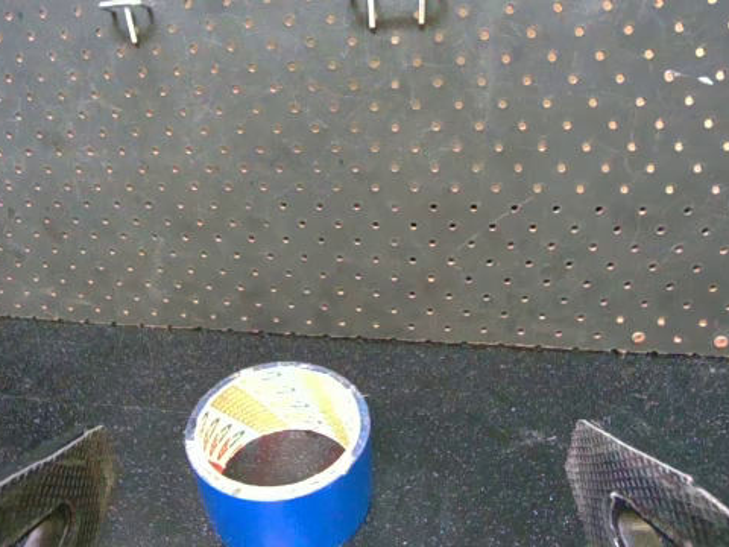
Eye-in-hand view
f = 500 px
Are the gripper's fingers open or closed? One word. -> Open
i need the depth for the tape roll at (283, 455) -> 11.3 inches
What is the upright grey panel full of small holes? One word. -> Pegboard
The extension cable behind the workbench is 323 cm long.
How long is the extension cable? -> The extension cable is 323 cm long.
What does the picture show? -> A roll of blue tape sits on a dark speckled surface in front of a grey pegboard, with gripper fingers at both lower edges.
